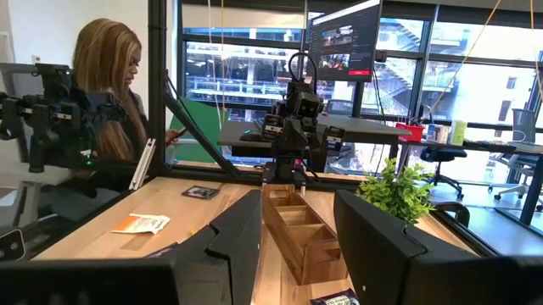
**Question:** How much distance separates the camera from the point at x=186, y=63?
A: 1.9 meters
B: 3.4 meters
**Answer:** B

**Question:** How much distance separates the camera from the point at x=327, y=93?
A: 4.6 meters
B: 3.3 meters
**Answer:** B

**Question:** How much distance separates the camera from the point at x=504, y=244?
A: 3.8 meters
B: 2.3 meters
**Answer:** B

